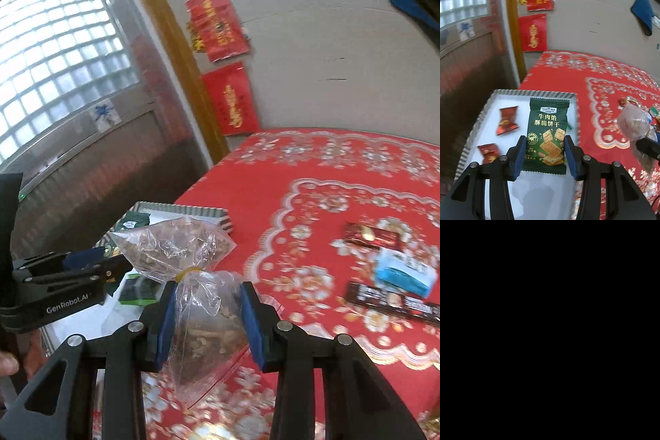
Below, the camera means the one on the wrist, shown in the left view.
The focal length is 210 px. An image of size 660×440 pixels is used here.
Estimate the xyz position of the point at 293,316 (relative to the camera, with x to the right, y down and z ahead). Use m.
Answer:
(0.077, 0.097, 0.187)

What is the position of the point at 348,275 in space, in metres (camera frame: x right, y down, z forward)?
(0.147, 0.061, 0.199)

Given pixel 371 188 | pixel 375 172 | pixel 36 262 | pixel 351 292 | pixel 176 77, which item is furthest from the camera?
pixel 176 77

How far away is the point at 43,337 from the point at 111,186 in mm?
426

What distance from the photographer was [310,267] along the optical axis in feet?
0.74

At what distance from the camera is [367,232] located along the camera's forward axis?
0.719 ft

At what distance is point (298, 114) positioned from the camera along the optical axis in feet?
1.86

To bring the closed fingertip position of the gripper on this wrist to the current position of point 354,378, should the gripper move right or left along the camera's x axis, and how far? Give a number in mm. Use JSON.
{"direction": "right", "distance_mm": 52}

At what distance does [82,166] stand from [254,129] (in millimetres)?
551

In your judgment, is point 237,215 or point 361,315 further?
point 237,215

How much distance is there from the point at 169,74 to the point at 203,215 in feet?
1.91

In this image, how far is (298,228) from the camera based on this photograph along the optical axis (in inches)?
10.97

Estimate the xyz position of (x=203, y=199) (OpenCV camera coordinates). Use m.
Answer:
(-0.033, -0.040, 0.413)

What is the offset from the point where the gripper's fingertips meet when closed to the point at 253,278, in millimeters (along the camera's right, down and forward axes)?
(48, 25, 113)

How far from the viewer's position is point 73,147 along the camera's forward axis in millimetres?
406

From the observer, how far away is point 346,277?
19.9cm

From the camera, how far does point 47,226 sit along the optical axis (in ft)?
1.27

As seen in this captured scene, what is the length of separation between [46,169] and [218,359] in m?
0.53

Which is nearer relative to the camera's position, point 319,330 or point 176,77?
point 319,330

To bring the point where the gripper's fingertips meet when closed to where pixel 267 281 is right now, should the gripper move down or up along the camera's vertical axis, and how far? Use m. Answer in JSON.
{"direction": "down", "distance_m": 0.027}

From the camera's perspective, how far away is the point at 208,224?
0.14 m

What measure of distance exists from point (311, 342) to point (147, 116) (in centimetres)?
67.6

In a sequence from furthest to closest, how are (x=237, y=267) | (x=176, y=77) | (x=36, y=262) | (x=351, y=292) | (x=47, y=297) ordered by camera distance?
(x=176, y=77), (x=237, y=267), (x=351, y=292), (x=36, y=262), (x=47, y=297)

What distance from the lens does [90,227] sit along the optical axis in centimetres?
48.8

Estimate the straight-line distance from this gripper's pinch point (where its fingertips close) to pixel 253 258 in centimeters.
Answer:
14.8

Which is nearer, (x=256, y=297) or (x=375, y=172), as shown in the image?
(x=256, y=297)

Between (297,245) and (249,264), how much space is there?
0.226ft
